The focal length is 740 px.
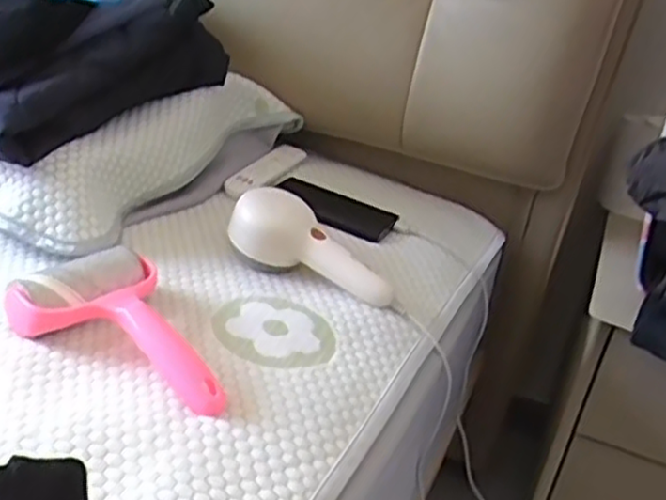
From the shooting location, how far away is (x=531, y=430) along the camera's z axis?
1.267 m

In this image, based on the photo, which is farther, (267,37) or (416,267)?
(267,37)

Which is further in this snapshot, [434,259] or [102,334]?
[434,259]

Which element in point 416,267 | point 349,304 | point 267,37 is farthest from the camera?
point 267,37

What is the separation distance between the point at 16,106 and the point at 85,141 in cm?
8.3

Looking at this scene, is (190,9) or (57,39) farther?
(190,9)

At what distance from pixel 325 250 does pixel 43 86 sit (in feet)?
0.990

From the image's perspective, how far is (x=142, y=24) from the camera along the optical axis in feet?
2.556

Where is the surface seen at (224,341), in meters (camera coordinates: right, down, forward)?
(-0.089, 0.075, 0.603)

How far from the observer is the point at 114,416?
1.635ft

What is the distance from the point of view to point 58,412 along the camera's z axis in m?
0.496

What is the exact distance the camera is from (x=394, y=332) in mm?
665

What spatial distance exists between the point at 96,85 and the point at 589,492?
73.1 centimetres

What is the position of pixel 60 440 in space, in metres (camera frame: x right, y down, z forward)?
(-0.174, 0.122, 0.468)

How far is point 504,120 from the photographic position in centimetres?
96.7

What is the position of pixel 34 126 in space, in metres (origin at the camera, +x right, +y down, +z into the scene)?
(-0.276, -0.114, 0.676)

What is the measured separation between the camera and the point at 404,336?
0.664m

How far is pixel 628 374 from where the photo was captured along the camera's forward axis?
31.97 inches

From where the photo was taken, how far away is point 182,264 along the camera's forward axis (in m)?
0.707

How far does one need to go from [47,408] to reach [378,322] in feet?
0.959

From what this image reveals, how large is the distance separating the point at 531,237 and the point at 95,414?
69.2cm

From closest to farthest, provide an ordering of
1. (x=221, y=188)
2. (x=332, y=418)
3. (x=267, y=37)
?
1. (x=332, y=418)
2. (x=221, y=188)
3. (x=267, y=37)

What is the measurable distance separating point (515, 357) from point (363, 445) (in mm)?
740
